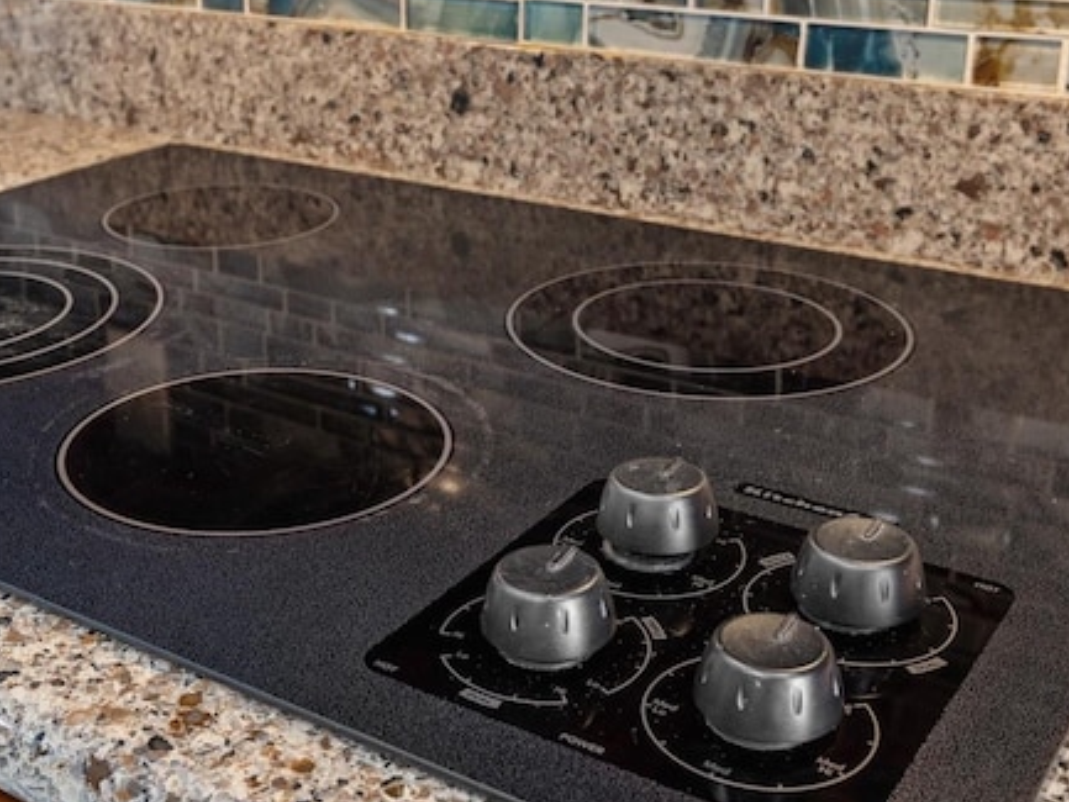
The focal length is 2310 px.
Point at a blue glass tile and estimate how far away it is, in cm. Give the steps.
Position in the image: (692, 35)
Opposite edges: (588, 25), (796, 45)
Apparent size = sqrt((796 - 588)**2 + (45 - 25)**2) = 209 px
Actual size ~ 11.9 cm
Distance = focal length * actual size / apparent size = 2310 * 11.9 / 209 = 131.5 cm
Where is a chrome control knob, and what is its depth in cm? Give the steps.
Position in the image: (769, 682)
Opposite edges: (699, 662), (845, 702)
Apparent size = sqrt((845 - 699)**2 + (702 - 662)**2) = 151 px
Actual size ~ 5.7 cm
Distance = focal length * actual size / apparent size = 2310 * 5.7 / 151 = 87.2 cm
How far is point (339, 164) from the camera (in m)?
1.495
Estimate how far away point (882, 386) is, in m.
1.138
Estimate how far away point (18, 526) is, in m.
1.020
